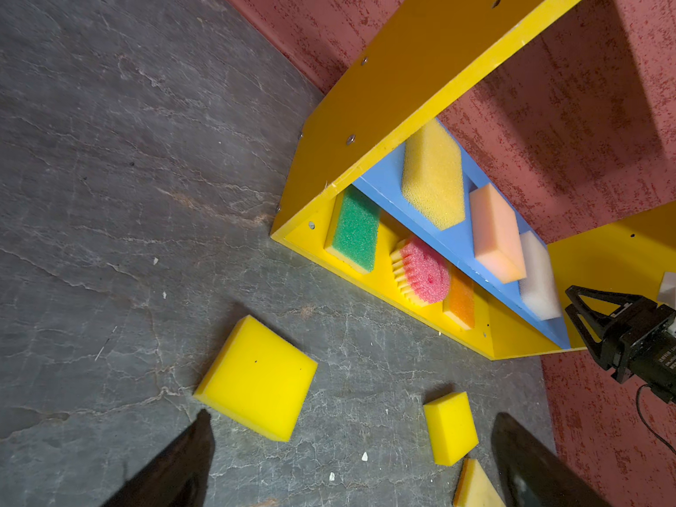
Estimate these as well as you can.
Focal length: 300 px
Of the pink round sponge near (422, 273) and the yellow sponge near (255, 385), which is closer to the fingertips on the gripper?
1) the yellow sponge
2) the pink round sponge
1
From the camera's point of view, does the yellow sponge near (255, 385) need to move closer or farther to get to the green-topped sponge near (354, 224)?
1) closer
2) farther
2
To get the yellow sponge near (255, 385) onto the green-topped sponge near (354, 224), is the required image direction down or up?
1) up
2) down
1
